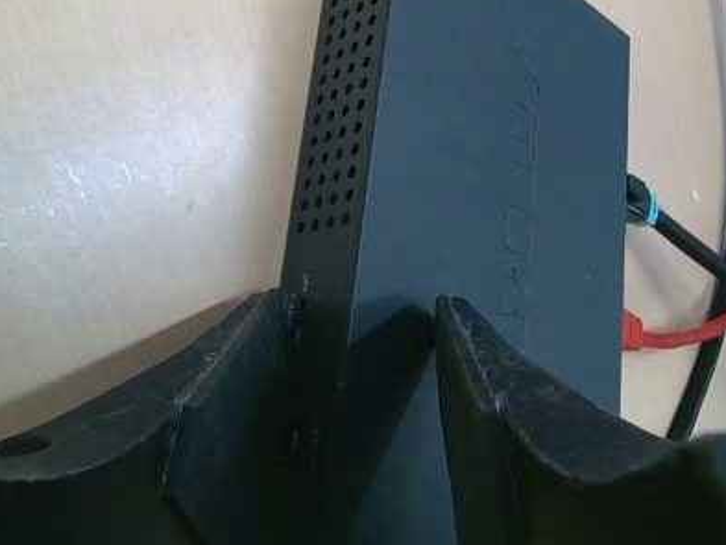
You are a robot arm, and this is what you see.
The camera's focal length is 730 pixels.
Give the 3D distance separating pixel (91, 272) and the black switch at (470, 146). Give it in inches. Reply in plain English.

approx 3.3 inches

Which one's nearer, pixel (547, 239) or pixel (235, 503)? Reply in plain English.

Pixel (235, 503) is nearer.

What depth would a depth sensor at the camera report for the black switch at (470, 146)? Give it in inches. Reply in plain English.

Roughly 6.3 inches.

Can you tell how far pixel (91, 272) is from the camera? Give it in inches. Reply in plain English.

The camera is 5.1 inches from pixel (91, 272).

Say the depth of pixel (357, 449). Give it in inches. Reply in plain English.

Depth: 5.3 inches.

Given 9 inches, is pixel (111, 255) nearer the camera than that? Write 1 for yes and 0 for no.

1

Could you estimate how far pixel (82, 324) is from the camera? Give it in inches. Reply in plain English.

Estimated at 5.0 inches.

